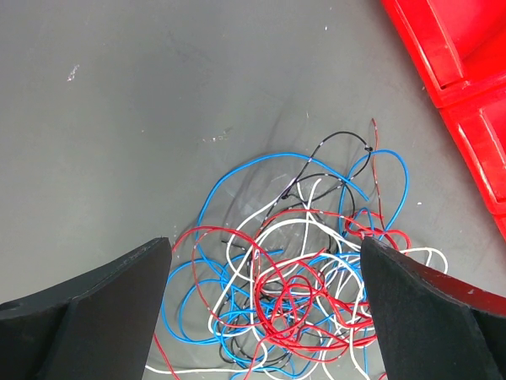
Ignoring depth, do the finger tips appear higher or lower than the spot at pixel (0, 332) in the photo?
The finger tips are higher in the photo.
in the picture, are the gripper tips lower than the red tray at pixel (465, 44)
Yes.
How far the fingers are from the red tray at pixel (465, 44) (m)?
Distance from the claw tips to the red tray at pixel (465, 44) is estimated at 0.280 m.
